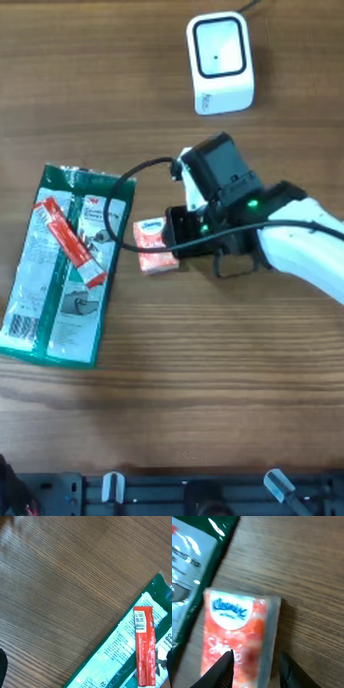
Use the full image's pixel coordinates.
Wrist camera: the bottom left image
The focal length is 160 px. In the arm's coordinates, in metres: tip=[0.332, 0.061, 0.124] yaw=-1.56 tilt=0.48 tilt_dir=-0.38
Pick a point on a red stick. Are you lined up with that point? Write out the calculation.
Red stick: pixel (143, 645)
Going straight down, the gripper lands at: (69, 624)
Offset right in the image: about 0.109 m
Offset up in the image: about -0.030 m
Image right, in the arm's axes = (cos(yaw), sin(yaw)) = (cos(-1.56), sin(-1.56)) = (0.011, -1.000)
Image up, in the arm's axes = (-sin(yaw), cos(yaw)) = (1.000, 0.011)
Move = offset right * image right + offset up * image up = 0.109 * (0.011, -1.000) + (-0.030) * (1.000, 0.011) = (-0.029, -0.109) m
Goal = tip + move = (0.332, 0.061) + (-0.029, -0.109) = (0.303, -0.048) m
Length of the move = sqrt((-0.029)^2 + (-0.109)^2) = 0.113 m
Lined up (within 0.02 m)? 0.113 >= 0.02, so no
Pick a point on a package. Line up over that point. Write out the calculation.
Package: pixel (116, 654)
Going straight down, the gripper lands at: (69, 624)
Offset right in the image: about 0.070 m
Offset up in the image: about -0.047 m
Image right, in the arm's axes = (cos(yaw), sin(yaw)) = (cos(-1.56), sin(-1.56)) = (0.011, -1.000)
Image up, in the arm's axes = (-sin(yaw), cos(yaw)) = (1.000, 0.011)
Move = offset right * image right + offset up * image up = 0.070 * (0.011, -1.000) + (-0.047) * (1.000, 0.011) = (-0.046, -0.071) m
Goal = tip + move = (0.332, 0.061) + (-0.046, -0.071) = (0.286, -0.010) m
Length of the move = sqrt((-0.046)^2 + (-0.071)^2) = 0.085 m
Lined up before the move (within 0.02 m)? 0.085 >= 0.02, so no
